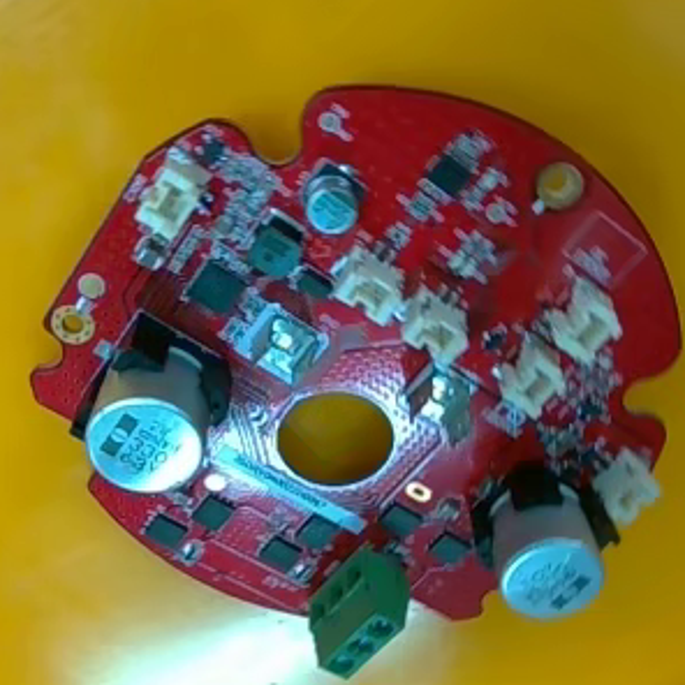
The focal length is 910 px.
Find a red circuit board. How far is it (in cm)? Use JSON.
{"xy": [496, 246], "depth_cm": 12.4}
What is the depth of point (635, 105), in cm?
13.1
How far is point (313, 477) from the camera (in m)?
0.15
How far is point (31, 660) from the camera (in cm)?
16.2
